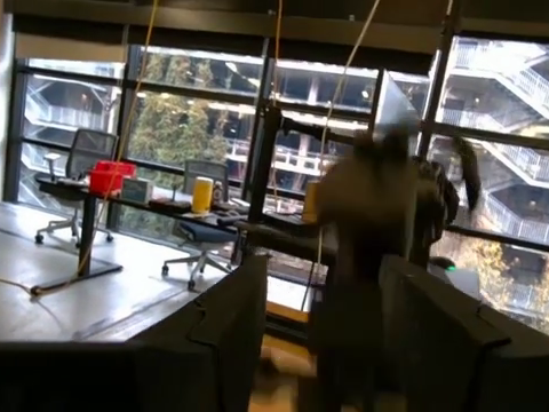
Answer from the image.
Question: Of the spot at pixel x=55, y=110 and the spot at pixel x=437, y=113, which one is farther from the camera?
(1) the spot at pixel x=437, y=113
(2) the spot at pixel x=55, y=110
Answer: (2)

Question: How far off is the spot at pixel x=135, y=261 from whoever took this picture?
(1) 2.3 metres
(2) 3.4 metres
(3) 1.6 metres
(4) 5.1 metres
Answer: (2)

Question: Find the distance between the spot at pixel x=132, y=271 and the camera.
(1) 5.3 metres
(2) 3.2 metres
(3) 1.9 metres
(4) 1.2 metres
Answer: (2)

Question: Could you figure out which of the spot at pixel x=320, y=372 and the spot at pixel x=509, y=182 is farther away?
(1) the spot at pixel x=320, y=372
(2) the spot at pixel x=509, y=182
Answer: (2)

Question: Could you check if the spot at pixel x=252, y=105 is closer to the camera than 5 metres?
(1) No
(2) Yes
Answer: (2)

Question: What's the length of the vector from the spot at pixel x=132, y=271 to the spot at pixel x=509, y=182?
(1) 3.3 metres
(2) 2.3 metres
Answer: (1)

